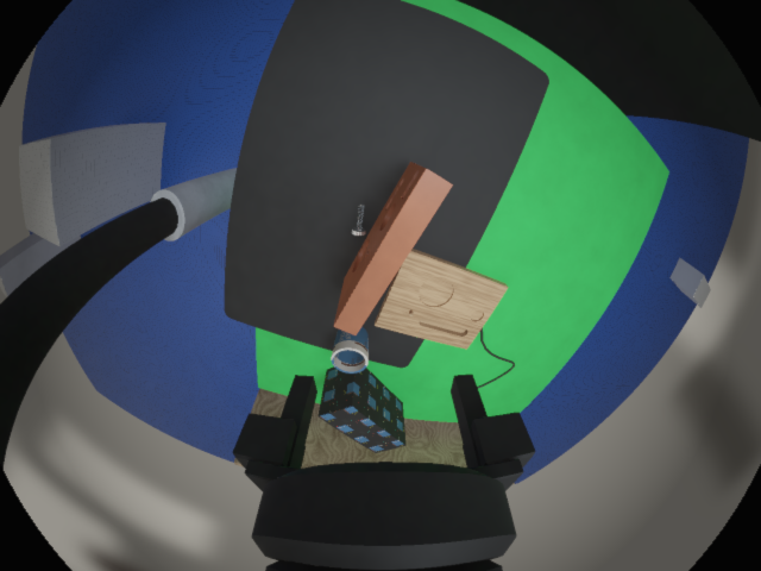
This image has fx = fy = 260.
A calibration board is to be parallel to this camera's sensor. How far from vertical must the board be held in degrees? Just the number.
60

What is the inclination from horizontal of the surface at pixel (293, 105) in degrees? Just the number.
0

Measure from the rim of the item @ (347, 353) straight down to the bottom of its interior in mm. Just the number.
56

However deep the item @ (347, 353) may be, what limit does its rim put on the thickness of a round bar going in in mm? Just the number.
51

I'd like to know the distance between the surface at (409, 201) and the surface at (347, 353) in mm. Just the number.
309

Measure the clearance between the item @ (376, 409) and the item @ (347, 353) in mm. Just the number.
25

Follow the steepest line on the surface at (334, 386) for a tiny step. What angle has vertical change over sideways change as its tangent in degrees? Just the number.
90

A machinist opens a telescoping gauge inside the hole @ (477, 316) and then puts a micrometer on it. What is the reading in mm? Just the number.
24

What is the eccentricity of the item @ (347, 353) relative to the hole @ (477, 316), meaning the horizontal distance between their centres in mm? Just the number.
220

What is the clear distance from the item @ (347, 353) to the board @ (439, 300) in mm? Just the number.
24

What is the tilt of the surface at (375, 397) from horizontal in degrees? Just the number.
90

